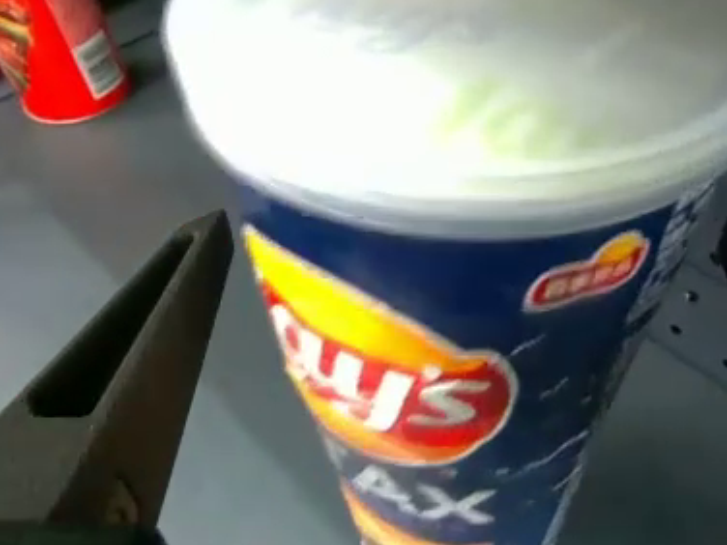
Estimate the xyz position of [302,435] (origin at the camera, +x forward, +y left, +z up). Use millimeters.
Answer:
(263, 24, -66)

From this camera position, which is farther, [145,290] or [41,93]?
[41,93]

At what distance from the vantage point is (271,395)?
27.5 cm

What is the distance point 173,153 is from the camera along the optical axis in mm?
383

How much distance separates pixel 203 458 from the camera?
258mm

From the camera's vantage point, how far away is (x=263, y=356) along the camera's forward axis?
0.288 metres

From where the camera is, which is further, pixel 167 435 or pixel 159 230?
pixel 159 230

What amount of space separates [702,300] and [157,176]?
0.947 ft

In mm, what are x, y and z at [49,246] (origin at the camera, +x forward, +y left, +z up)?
(338, 158, 13)

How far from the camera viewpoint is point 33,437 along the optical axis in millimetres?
78

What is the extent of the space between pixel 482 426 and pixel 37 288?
289 millimetres

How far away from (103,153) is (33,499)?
348mm

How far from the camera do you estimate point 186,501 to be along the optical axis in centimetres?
24.8

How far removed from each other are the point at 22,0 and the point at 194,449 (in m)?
0.249

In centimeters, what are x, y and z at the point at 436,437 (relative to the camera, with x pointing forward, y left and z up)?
(9.1, -1.1, -2.4)

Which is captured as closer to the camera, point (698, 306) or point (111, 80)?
point (698, 306)

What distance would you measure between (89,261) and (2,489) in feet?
0.908

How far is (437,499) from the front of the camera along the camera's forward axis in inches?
4.28

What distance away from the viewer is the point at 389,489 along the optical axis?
4.44 inches

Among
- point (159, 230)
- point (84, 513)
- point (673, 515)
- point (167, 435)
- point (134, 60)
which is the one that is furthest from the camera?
point (134, 60)

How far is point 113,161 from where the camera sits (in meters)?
0.379

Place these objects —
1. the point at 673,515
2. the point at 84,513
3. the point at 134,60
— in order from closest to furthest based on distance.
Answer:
the point at 84,513 → the point at 673,515 → the point at 134,60

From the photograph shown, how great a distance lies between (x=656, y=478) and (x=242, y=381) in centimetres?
17.3
